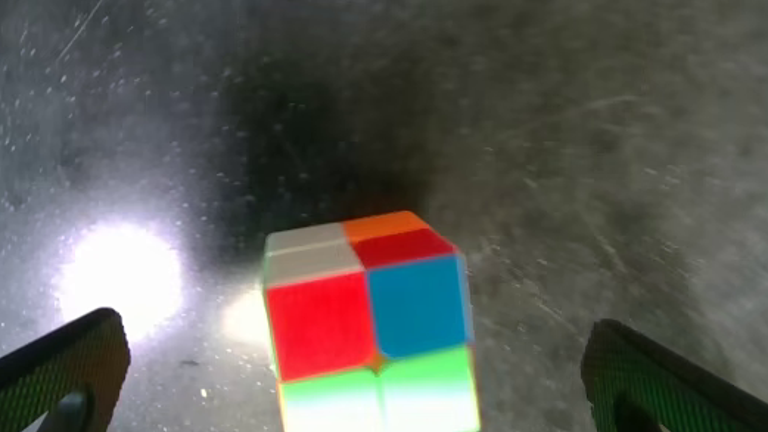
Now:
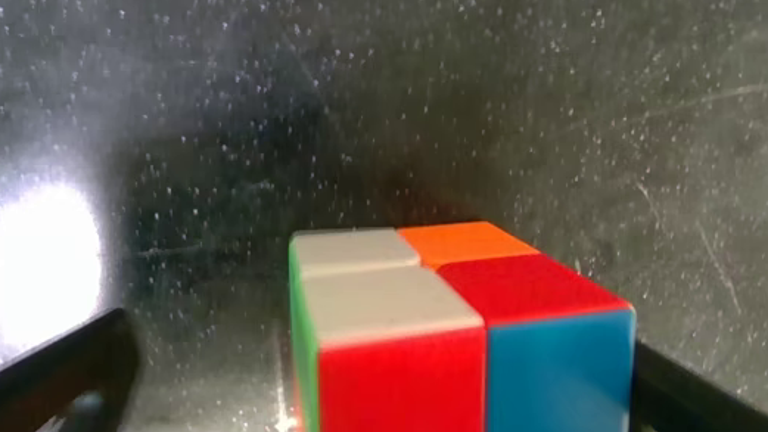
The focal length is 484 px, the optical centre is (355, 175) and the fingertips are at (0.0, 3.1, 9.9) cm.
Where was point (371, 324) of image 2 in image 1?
[301, 272]
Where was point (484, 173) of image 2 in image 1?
[404, 180]
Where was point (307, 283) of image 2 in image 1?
[273, 258]
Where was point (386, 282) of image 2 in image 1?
[320, 252]
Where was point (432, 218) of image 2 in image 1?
[368, 214]
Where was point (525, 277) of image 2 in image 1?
[403, 242]
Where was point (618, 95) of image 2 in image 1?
[501, 116]
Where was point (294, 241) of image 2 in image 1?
[271, 234]
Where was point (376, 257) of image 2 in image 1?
[321, 239]
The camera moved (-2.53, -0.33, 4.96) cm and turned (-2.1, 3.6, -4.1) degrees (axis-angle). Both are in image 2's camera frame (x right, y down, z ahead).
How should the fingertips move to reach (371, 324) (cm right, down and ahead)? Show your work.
In image 1: (301, 272)
Lens distortion: small
With the camera's turn undone = (301, 272) rotated by (2.1, -3.6, 4.1) degrees = (264, 249)
Parallax in x = 264 − 371 = -107 px
Pixels from centre = 264 − 355 = -91 px
Depth = (focal length × move right − pixels from centre × move ahead) ÷ parallax = (484 × (-2.53) − (-91) × 4.96) ÷ (-107) = (-1224.52 − (-451.36)) ÷ (-107) = -773.16 ÷ (-107) = 7.2 cm
Right of the camera = (x − centre x) × depth ÷ focal length = (371 − 355) × 7.2 ÷ 484 = 0.2 cm
Down from the camera = (y − centre y) × depth ÷ focal length = (324 − 175) × 7.2 ÷ 484 = 2.2 cm
From the fingertips = (right, down, depth) − fingertips = (0.2, 2.2, 7.2) − (0.0, 3.1, 9.9) = (0.2, -0.9, -2.7) cm
Would the fingertips close on that exact spot? no
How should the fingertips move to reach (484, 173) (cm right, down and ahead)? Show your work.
In image 1: (404, 180)
Lens distortion: small
With the camera's turn undone = (404, 180) rotated by (2.1, -3.6, 4.1) degrees = (374, 165)
Parallax in x = 374 − 484 = -110 px
Pixels from centre = 374 − 355 = 19 px
Depth = (focal length × move right − pixels from centre × move ahead) ÷ parallax = (484 × (-2.53) − 19 × 4.96) ÷ (-110) = (-1224.52 − 94.24) ÷ (-110) = -1318.76 ÷ (-110) = 12.0 cm
Right of the camera = (x − centre x) × depth ÷ focal length = (484 − 355) × 12.0 ÷ 484 = 3.2 cm
Down from the camera = (y − centre y) × depth ÷ focal length = (173 − 175) × 12.0 ÷ 484 = 0.0 cm
From the fingertips = (right, down, depth) − fingertips = (3.2, 0.0, 12.0) − (0.0, 3.1, 9.9) = (3.2, -3.1, 2.1) cm
Would the fingertips close on that exact spot? no
